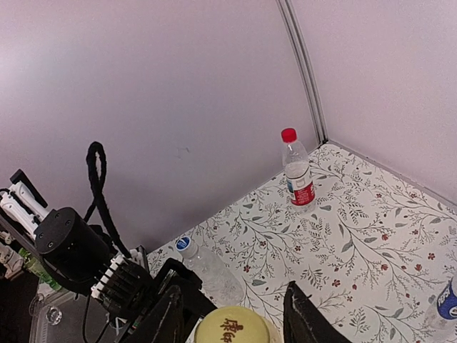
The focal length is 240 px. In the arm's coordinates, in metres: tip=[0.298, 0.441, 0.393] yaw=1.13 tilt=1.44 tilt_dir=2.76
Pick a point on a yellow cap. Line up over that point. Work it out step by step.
Yellow cap: pixel (232, 330)
Where the gripper would land: below the picture
Offset right in the picture ≈ 0.000 m
Offset up in the picture ≈ -0.017 m (as if seen from straight overhead; perspective puts the point's pixel above the landing spot)
Picture right, in the arm's axes = (cos(yaw), sin(yaw)) = (cos(1.13), sin(1.13)) = (0.427, 0.904)
Picture up, in the arm's axes = (-sin(yaw), cos(yaw)) = (-0.904, 0.427)
Move = offset right × picture right + offset up × picture up = 0.000 × (0.427, 0.904) + (-0.017) × (-0.904, 0.427) = (0.015, -0.007) m
New position = tip + move = (0.298, 0.441) + (0.015, -0.007) = (0.313, 0.434) m
Length of the move = √(0.015² + (-0.007)²) = 0.017 m
Lined up before moving (within 0.02 m)? 0.017 < 0.02, so yes
